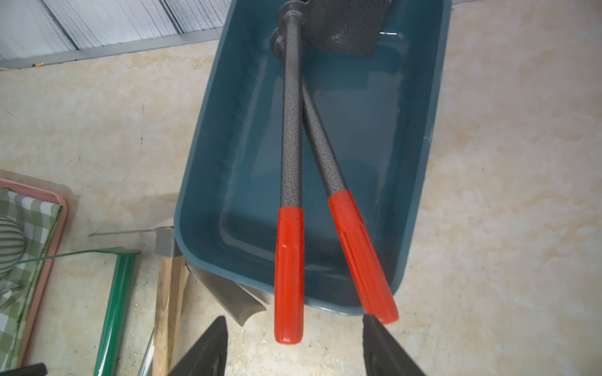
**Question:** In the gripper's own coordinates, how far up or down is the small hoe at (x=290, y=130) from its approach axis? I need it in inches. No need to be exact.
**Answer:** Move the gripper 2in up.

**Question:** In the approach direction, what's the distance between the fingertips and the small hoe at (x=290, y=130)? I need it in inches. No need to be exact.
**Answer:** About 7in, forward only.

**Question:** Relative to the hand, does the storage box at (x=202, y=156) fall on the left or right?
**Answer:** Confirmed: left.

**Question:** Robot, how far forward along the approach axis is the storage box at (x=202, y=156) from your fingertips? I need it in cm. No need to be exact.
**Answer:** Approximately 19cm.

